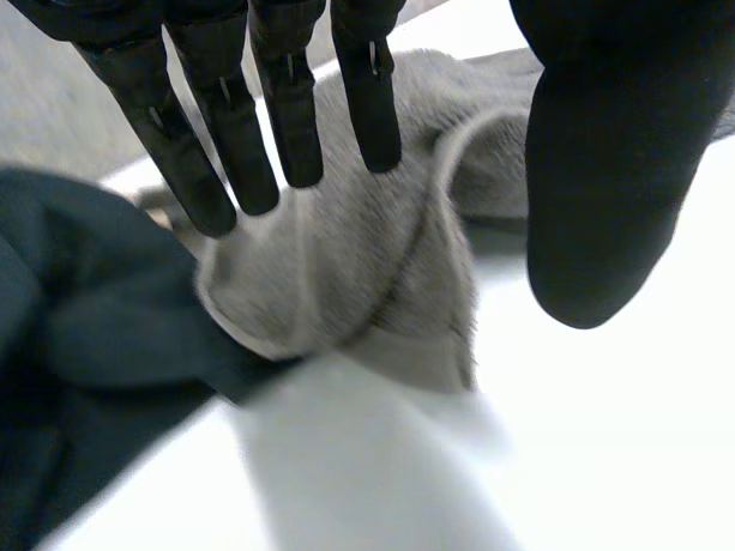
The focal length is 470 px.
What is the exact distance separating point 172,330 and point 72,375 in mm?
47

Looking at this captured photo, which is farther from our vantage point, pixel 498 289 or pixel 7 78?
pixel 7 78

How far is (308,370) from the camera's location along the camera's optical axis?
0.723ft

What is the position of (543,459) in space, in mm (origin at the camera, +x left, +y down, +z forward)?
(-64, 66, 168)

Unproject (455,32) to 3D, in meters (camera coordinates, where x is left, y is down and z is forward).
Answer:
(-0.111, -0.309, 0.599)

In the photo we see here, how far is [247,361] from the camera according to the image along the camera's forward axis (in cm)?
22.1

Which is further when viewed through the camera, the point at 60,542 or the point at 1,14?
the point at 1,14

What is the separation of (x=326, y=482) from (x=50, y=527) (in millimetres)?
124

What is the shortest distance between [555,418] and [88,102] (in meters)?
0.634

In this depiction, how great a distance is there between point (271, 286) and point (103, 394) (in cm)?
9.5

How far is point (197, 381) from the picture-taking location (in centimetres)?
22.4

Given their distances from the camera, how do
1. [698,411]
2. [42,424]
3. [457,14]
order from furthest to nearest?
[457,14] → [42,424] → [698,411]

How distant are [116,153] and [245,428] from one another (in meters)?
0.541

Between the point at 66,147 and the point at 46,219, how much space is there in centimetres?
42.5

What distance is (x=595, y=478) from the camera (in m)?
0.160

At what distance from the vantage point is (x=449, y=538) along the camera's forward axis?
0.159 m

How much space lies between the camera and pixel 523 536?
154 mm

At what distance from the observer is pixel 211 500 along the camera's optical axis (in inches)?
7.44

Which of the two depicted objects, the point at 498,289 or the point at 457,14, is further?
the point at 457,14

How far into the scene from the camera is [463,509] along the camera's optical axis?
16.3 centimetres

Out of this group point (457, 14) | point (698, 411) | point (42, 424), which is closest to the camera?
point (698, 411)

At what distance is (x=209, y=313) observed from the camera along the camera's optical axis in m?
0.233

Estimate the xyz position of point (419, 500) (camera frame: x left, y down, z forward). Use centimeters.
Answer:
(-1.9, 8.2, 16.9)
